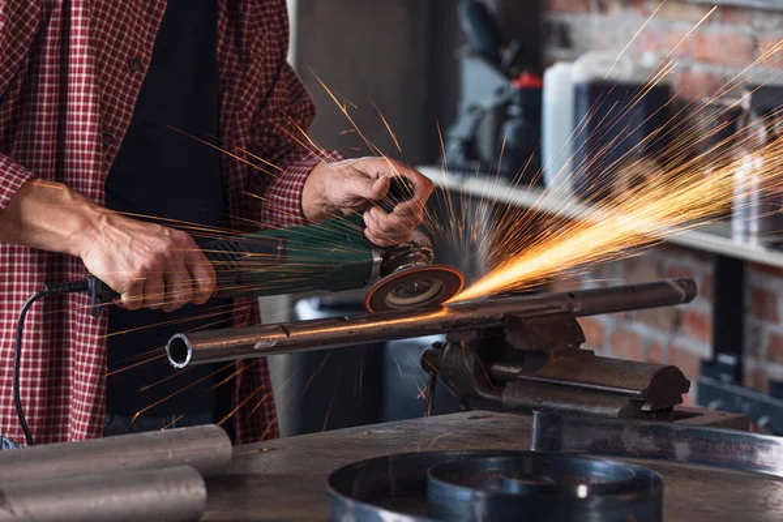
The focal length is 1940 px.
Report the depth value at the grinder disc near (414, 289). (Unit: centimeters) approx. 226.2 centimeters
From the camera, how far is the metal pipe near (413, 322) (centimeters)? approx. 218.0 centimeters
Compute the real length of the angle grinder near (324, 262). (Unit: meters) approx. 0.430 meters
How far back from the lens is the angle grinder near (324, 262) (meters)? approx. 2.284 meters
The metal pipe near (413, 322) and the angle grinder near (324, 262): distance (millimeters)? approx. 161 millimeters
